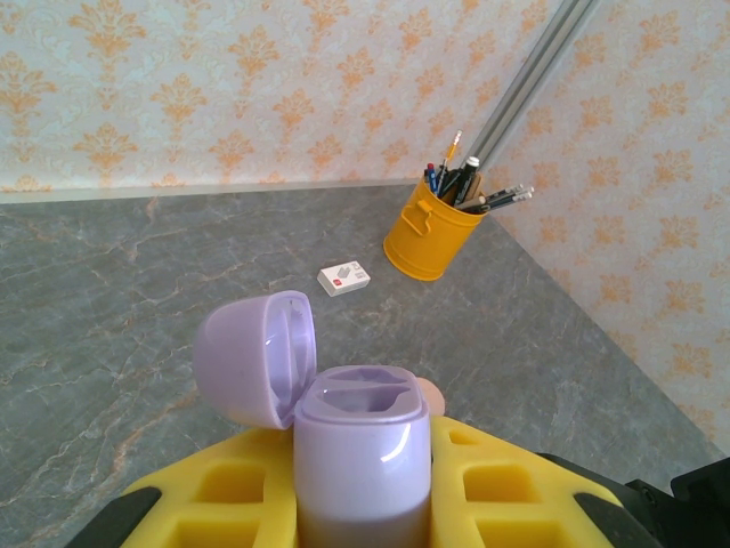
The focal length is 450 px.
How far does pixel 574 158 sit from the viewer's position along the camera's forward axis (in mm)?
732

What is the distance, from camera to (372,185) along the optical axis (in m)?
0.707

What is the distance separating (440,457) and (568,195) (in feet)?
2.539

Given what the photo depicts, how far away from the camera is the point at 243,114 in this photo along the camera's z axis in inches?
20.99

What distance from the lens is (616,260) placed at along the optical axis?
70.7 cm

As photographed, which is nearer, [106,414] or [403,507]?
[403,507]

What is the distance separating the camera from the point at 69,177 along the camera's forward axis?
1.551 ft

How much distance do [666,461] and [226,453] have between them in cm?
62.7

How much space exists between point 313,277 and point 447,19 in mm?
391

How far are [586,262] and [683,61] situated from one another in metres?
0.308

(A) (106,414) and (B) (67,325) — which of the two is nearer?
(A) (106,414)

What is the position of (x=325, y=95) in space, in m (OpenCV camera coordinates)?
(-0.044, -0.232, 0.578)

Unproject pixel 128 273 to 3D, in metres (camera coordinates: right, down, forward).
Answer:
(-0.217, -0.002, 0.419)

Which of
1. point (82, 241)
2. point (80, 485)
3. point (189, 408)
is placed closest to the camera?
point (80, 485)

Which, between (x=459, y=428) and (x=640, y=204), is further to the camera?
(x=640, y=204)

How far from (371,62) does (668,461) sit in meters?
0.612

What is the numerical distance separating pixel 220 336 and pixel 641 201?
753mm

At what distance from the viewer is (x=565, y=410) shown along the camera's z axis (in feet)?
1.716

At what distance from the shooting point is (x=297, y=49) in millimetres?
510

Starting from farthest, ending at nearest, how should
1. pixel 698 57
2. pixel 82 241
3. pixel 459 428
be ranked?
pixel 698 57, pixel 82 241, pixel 459 428

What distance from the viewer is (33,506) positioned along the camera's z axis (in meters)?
0.275

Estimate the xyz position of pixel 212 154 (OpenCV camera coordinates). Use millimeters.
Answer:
(-181, -148, 550)

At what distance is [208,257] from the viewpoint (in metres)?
0.472
